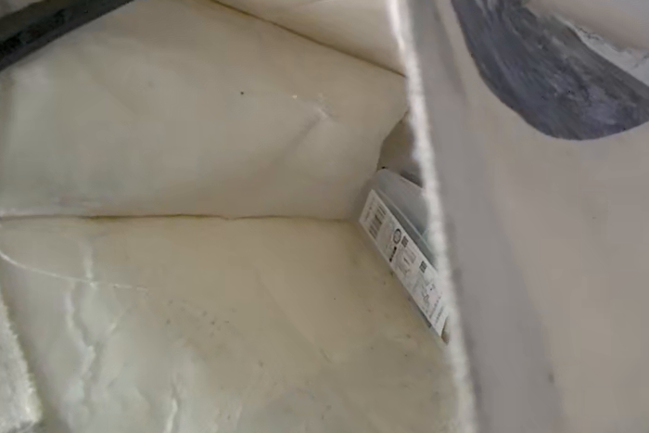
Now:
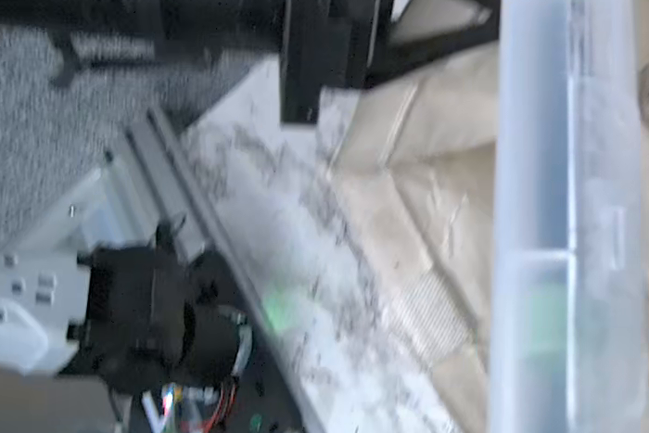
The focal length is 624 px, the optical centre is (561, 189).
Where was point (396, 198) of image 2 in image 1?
moved
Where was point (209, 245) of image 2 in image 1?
out of view
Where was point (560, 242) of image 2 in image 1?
moved
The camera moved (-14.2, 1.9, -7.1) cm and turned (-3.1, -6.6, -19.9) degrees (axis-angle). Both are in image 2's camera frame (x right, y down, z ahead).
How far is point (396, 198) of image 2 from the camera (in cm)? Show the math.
Same point in image 1: it moved, so can't triangulate
Estimated depth: about 30.0 cm
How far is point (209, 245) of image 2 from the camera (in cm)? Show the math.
Same point in image 1: out of view, so can't triangulate
Estimated depth: about 58.9 cm
